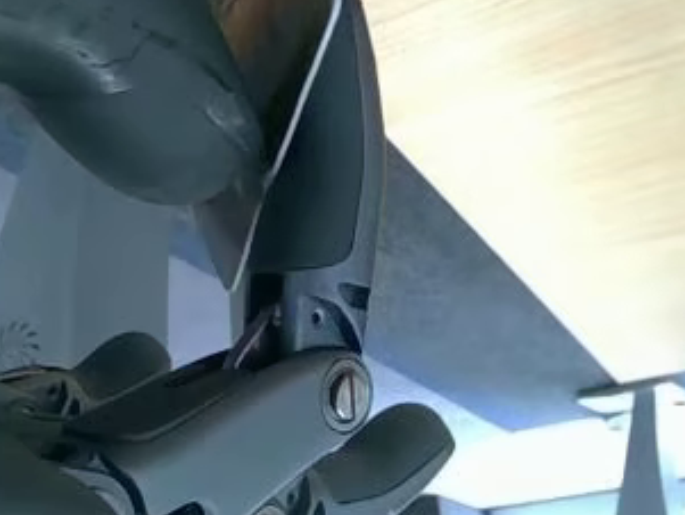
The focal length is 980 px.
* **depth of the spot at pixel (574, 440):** 402.4 cm.
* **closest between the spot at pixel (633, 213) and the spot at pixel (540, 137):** The spot at pixel (540, 137).
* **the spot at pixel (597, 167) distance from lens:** 35.4 cm.
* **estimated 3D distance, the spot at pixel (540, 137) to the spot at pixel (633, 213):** 7.8 cm.
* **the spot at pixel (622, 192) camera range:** 37.3 cm.
